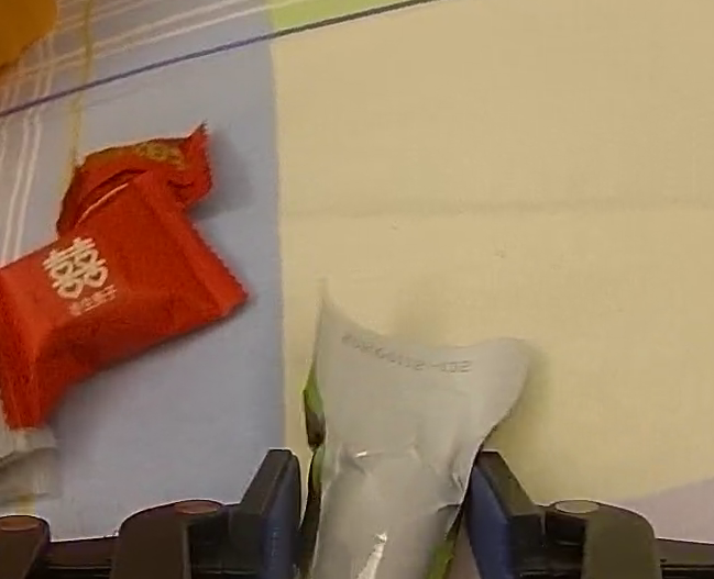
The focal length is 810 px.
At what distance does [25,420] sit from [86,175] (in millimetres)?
76

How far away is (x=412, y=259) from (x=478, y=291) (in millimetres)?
20

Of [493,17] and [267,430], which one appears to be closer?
[267,430]

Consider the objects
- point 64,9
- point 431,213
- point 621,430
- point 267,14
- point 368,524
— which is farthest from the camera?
point 64,9

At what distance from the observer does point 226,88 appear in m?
0.26

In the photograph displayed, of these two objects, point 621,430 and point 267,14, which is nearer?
point 621,430

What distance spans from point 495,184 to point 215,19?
0.13 m

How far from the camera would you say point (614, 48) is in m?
0.23

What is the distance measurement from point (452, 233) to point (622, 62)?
77 mm

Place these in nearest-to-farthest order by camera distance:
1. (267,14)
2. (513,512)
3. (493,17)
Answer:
1. (513,512)
2. (493,17)
3. (267,14)

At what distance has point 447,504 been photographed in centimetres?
13.3

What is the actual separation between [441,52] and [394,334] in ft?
0.32

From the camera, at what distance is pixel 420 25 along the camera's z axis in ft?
0.83

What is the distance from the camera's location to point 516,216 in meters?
0.21

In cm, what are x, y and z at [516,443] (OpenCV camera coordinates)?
(3.5, 3.4, 17.6)

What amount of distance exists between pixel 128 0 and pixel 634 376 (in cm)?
23.6

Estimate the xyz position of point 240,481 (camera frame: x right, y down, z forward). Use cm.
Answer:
(-2.7, 4.5, 18.6)

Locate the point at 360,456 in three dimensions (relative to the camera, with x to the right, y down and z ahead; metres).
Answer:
(0.000, 0.028, 0.136)

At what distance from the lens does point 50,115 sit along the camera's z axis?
0.27 metres

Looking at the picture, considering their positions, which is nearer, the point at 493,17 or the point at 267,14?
the point at 493,17

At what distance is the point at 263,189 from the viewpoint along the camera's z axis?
0.760ft

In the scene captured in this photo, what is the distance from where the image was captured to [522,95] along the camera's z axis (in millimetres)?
228

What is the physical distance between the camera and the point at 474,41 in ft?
0.80
